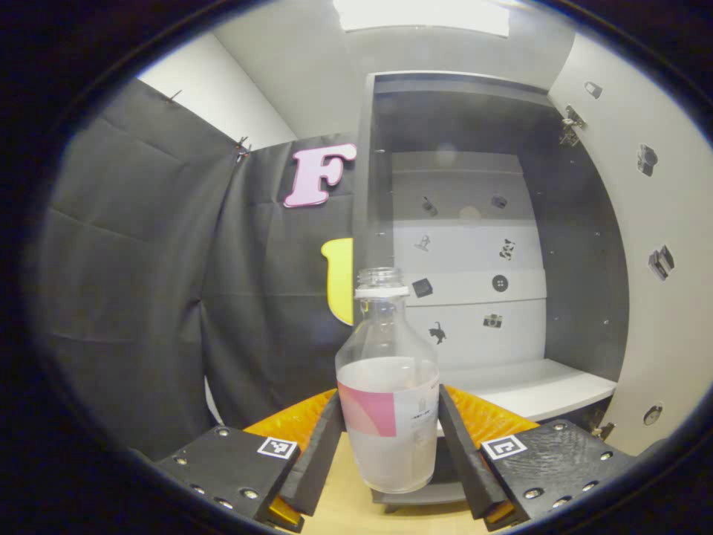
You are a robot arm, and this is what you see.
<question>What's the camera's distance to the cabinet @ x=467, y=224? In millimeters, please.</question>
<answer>About 537 millimetres</answer>
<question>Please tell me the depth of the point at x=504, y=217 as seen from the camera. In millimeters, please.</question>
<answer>About 511 millimetres</answer>
